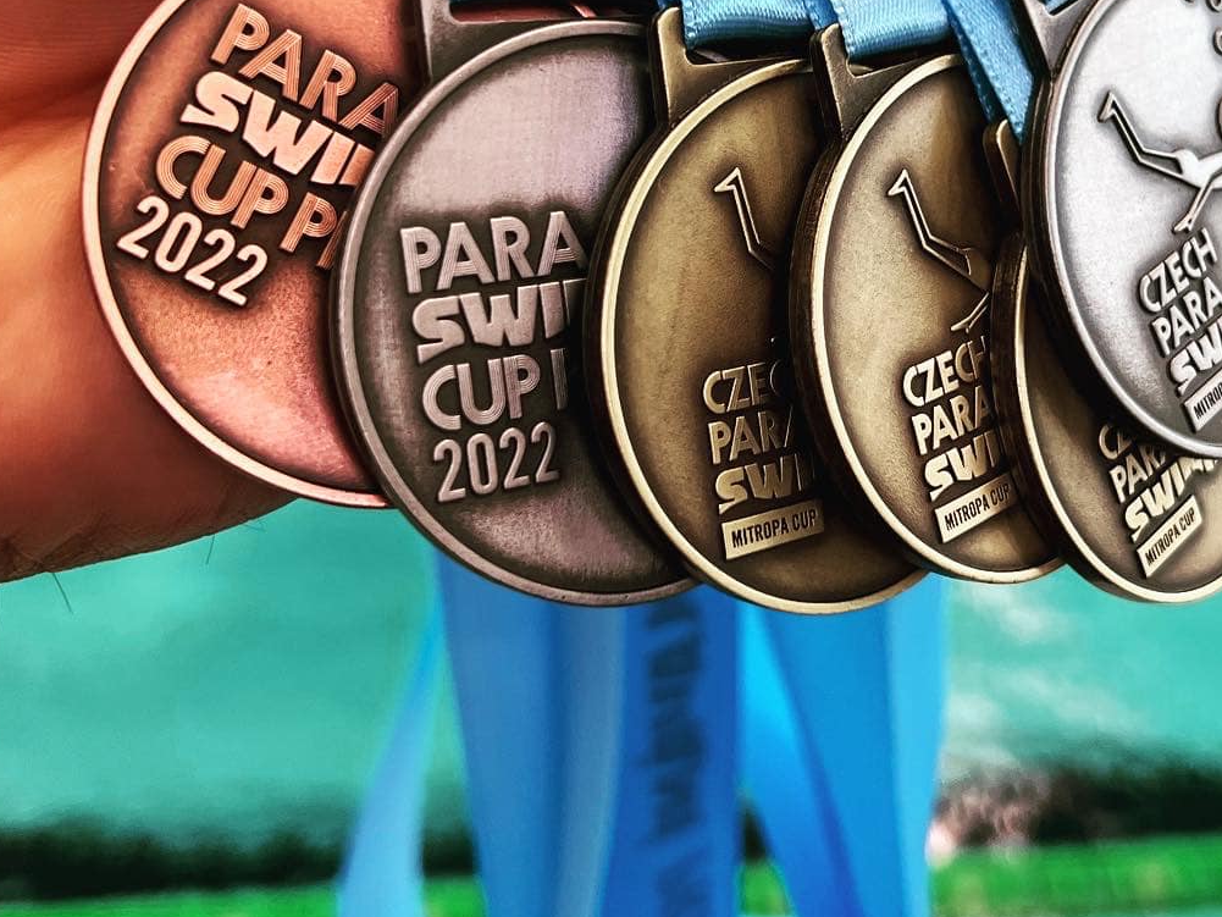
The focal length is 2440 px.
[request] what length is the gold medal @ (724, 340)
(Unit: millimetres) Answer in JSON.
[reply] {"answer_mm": 57}
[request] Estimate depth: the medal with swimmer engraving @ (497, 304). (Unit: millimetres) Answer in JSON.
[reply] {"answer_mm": 228}
